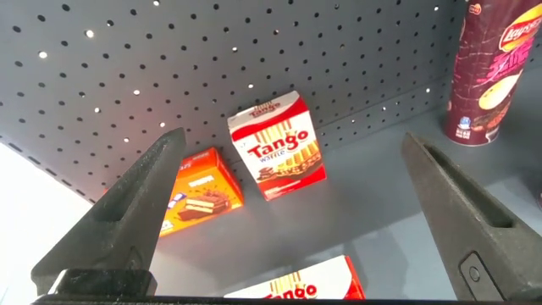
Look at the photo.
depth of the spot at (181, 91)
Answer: 299 millimetres, roughly.
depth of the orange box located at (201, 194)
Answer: 352 millimetres, roughly.
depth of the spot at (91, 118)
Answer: 289 millimetres, roughly.
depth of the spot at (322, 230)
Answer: 351 millimetres, roughly.
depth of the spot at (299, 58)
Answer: 317 millimetres, roughly.
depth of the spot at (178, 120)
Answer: 319 millimetres, roughly.
